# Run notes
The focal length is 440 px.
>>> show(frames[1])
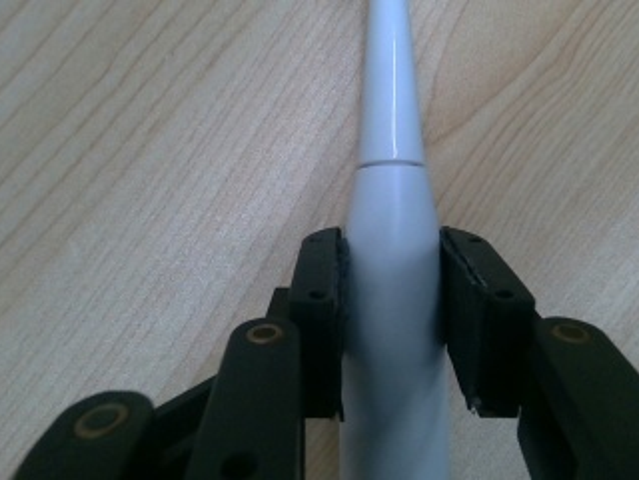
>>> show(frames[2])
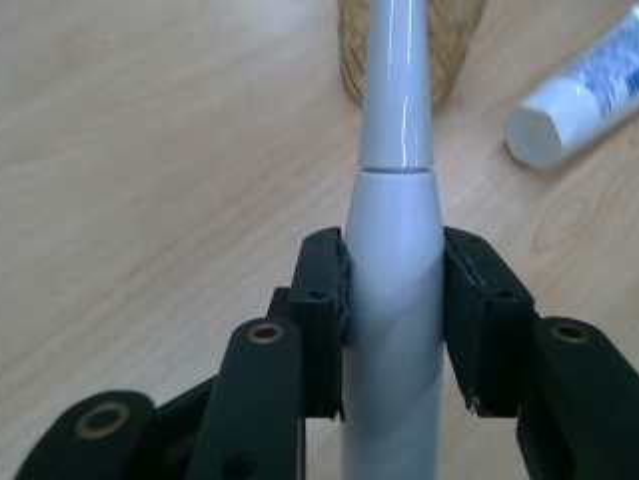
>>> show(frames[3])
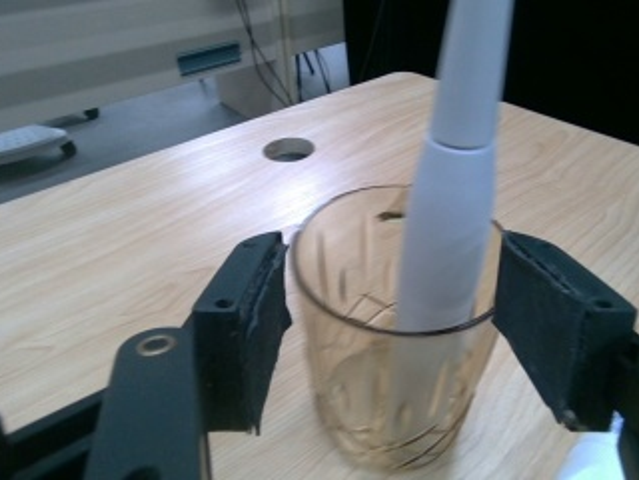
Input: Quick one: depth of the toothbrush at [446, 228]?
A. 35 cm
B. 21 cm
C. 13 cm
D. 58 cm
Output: C
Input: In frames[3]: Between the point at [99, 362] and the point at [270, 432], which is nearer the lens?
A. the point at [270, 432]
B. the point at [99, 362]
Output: A
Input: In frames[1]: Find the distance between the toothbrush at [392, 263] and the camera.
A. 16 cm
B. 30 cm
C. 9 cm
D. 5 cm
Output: C
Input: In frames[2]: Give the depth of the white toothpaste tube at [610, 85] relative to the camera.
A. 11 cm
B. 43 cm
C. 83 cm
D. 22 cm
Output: D
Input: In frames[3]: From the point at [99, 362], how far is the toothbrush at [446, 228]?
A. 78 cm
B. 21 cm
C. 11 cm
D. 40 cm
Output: B
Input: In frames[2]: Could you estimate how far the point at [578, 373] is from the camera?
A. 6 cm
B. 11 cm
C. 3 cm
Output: A
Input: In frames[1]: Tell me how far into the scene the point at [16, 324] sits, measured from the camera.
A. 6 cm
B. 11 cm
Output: B
